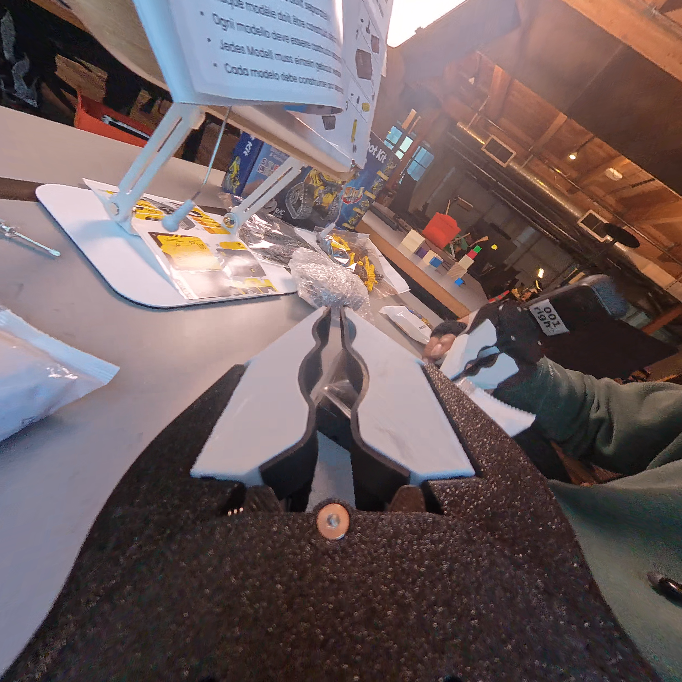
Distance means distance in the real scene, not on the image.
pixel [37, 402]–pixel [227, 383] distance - 109 mm
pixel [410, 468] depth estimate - 65 mm
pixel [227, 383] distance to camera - 88 mm
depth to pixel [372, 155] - 580 mm
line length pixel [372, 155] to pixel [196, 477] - 665 mm
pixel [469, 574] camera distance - 46 mm
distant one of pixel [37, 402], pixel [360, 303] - Pixel [360, 303]
